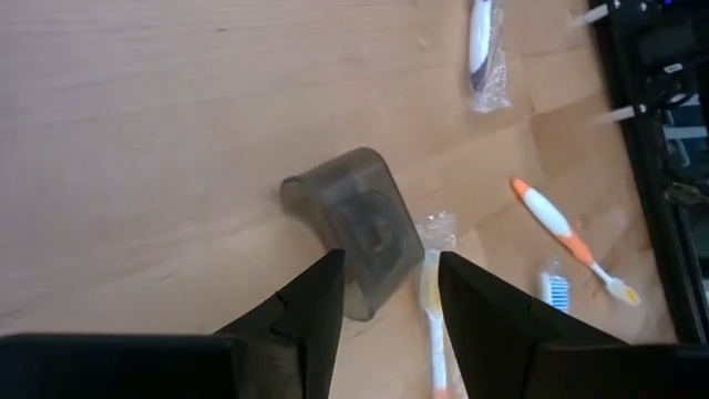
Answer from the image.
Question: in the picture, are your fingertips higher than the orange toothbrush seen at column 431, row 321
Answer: Yes.

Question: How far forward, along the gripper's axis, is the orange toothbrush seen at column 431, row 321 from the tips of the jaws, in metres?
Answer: Roughly 0.045 m.

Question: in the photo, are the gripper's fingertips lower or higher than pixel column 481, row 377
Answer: Higher.

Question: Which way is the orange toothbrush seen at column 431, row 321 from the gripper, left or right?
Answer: Right.

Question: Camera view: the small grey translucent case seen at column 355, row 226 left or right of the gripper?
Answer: Left.

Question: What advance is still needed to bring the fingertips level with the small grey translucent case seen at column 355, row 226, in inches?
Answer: Roughly 0.6 in.

